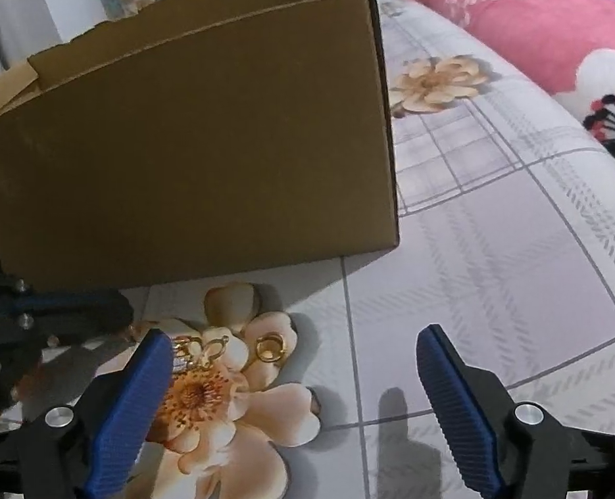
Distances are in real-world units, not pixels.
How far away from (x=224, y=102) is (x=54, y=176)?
81 mm

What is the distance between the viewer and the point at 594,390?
9.8 centimetres

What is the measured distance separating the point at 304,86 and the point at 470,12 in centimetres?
35.7

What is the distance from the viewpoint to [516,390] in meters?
0.11

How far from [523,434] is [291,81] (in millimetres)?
116

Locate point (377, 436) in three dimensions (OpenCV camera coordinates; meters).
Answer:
(0.023, 0.062, 0.122)

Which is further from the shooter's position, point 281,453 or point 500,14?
point 500,14

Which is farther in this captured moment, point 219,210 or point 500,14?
point 500,14

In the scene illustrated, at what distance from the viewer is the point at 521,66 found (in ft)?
0.86

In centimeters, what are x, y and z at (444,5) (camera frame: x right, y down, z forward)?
(17.1, -29.8, 41.1)

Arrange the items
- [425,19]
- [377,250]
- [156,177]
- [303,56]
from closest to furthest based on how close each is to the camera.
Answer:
[303,56] → [156,177] → [377,250] → [425,19]

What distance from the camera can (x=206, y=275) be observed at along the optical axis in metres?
0.19

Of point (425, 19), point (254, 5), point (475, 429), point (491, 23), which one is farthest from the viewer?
point (425, 19)

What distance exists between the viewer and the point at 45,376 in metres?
0.17

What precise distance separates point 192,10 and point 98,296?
0.25m

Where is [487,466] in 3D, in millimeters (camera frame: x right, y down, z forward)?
(35, 42, 64)

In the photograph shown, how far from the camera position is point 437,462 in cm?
11.0

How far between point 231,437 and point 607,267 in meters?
0.15

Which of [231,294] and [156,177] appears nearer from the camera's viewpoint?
[156,177]

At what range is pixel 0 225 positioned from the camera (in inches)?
6.28

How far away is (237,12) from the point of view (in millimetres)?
283

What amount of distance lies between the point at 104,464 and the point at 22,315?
0.09 m

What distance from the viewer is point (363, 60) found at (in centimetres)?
11.6
